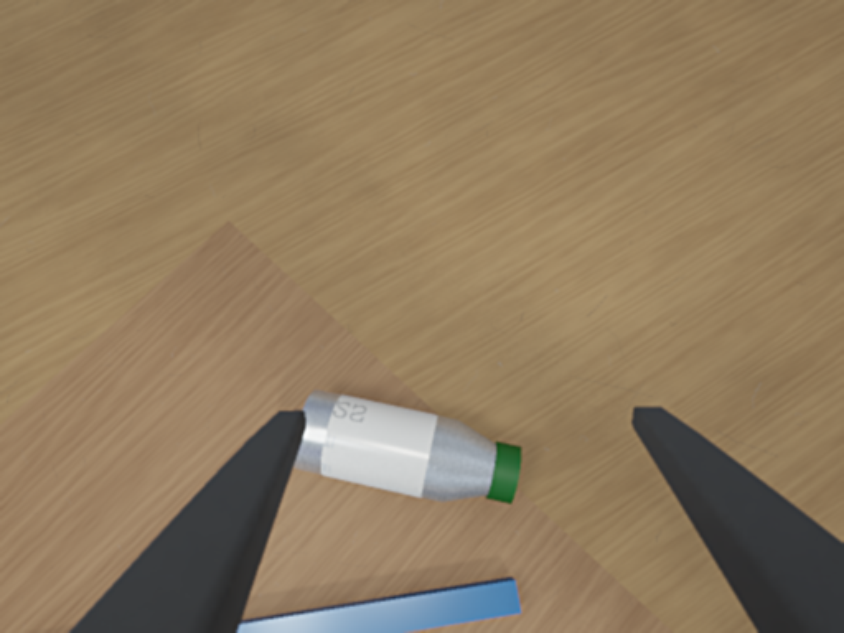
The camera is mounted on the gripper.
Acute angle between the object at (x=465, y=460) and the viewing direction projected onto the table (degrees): 75
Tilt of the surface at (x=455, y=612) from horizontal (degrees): 0
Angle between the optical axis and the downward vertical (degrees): 17
